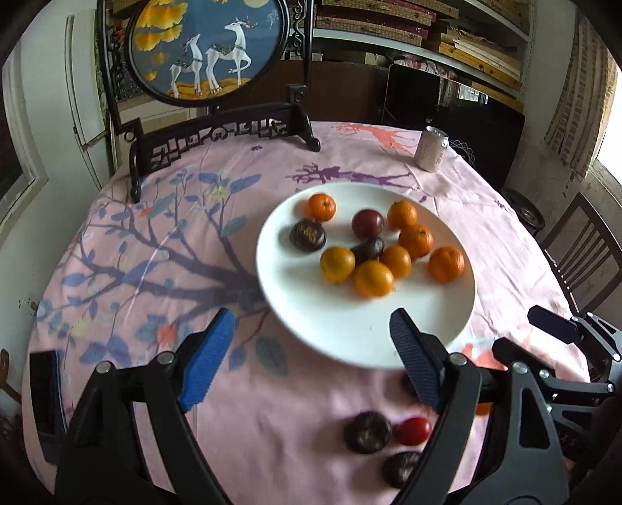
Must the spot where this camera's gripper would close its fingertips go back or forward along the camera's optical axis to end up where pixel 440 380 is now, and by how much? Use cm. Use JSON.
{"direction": "back", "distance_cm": 6.7}

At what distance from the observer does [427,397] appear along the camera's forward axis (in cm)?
6.5

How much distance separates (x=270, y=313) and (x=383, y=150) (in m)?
0.45

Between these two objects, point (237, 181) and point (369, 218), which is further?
point (237, 181)

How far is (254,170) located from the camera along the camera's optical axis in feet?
1.33

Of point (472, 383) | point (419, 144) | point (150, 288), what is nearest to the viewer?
point (472, 383)

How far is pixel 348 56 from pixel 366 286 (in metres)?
1.23

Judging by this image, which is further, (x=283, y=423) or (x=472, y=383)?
(x=283, y=423)

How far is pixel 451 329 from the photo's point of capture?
20.1 centimetres

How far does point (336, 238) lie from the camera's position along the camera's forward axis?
298 mm

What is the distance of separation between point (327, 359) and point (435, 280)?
6.36 inches

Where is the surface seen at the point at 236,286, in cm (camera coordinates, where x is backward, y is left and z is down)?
(-25.0, 8.1, 4.4)

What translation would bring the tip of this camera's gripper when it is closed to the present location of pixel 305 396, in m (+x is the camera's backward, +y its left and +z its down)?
(-0.050, 0.005, 0.097)

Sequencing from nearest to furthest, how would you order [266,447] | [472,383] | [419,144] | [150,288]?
1. [472,383]
2. [266,447]
3. [150,288]
4. [419,144]

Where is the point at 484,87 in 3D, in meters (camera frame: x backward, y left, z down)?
(-0.829, -0.956, -0.880)

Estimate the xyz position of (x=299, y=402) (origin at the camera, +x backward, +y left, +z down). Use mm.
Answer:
(-176, 10, 136)

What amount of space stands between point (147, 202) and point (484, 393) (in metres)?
0.47

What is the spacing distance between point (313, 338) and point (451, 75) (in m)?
1.55

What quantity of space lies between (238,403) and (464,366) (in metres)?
0.18

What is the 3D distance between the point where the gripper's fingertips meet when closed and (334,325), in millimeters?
102

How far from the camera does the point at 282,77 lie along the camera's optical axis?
2.988 ft

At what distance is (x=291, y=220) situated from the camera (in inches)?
11.73

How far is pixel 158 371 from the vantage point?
0.203 ft

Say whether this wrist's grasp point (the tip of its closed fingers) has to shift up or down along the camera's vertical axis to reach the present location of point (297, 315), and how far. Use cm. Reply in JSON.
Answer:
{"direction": "down", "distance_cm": 2.9}

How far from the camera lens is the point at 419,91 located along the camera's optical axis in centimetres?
90.7

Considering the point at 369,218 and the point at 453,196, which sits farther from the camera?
the point at 453,196

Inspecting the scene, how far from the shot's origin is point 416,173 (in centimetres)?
44.6
